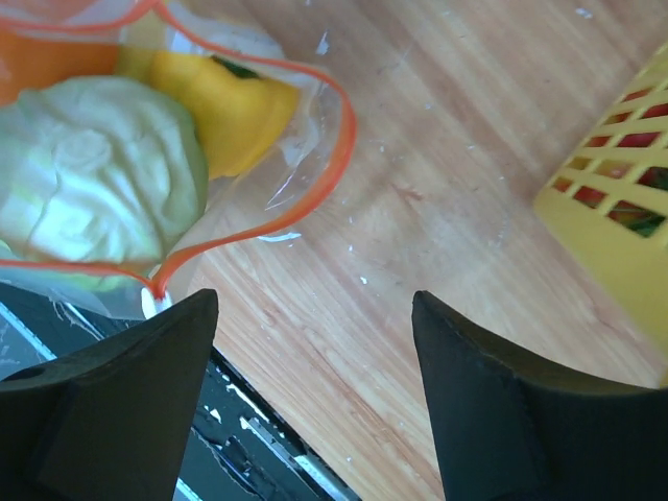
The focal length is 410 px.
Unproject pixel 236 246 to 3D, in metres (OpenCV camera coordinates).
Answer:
(-0.074, -0.001, 0.318)

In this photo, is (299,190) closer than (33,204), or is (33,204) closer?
(33,204)

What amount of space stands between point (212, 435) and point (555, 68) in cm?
39.5

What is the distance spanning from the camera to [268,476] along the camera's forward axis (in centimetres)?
37.1

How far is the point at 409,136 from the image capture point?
0.904ft

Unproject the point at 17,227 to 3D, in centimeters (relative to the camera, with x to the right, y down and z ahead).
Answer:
(-10.8, -0.7, 13.8)

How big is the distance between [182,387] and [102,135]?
0.094 m

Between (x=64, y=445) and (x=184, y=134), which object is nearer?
(x=64, y=445)

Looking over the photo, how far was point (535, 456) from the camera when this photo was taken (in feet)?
0.204

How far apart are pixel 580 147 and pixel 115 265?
0.258 m

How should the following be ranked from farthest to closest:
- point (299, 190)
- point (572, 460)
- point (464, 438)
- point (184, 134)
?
point (299, 190) → point (184, 134) → point (464, 438) → point (572, 460)

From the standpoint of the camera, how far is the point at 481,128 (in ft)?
0.875

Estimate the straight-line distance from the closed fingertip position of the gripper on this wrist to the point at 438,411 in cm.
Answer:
5.7

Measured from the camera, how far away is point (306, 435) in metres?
0.352

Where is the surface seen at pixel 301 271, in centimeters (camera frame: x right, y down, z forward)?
(-2.3, 1.9, 31.4)

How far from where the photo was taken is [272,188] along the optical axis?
0.301 meters

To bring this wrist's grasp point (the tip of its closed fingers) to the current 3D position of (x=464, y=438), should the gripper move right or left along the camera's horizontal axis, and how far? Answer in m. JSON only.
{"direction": "right", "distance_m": 0.037}

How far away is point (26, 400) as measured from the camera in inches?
2.22

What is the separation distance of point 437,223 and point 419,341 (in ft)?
0.529

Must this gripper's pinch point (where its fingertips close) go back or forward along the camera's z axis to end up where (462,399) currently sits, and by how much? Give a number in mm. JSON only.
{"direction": "back", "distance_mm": 55}

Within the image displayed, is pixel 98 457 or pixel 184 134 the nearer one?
pixel 98 457

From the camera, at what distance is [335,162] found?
286mm

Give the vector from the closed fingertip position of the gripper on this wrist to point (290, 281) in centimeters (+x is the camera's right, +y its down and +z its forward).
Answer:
(-2.5, 0.7, 16.8)

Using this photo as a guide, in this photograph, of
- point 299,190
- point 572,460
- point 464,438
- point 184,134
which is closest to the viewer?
point 572,460

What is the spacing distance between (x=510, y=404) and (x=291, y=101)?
0.192 m

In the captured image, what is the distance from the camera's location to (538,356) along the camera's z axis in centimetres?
8.9
